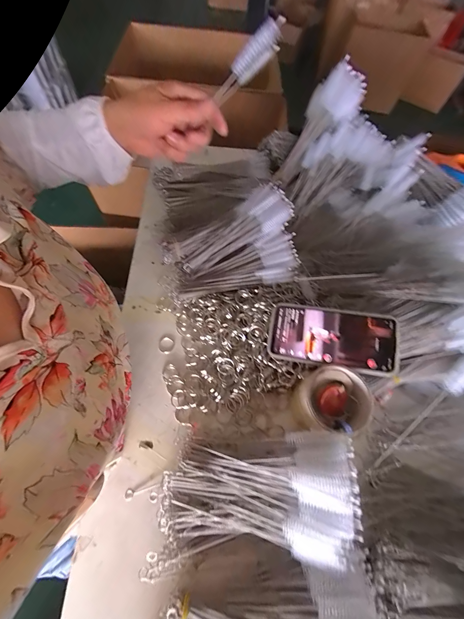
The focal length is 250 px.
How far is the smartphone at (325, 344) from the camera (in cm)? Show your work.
Edges: (269, 330), (397, 348)
Actual size across the view ≈ 17.8 cm
Apparent size = √((397 - 269)² + (348 - 330)²) = 129 px
Distance from the camera = focal length × actual size / apparent size = 250 × 17.8 / 129 = 34.5 cm
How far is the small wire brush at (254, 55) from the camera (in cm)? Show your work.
Edges: (285, 18), (214, 102)
Actual size across the view ≈ 10.9 cm
Apparent size = √((285 - 214)² + (102 - 18)²) = 110 px
Distance from the camera = focal length × actual size / apparent size = 250 × 10.9 / 110 = 24.8 cm
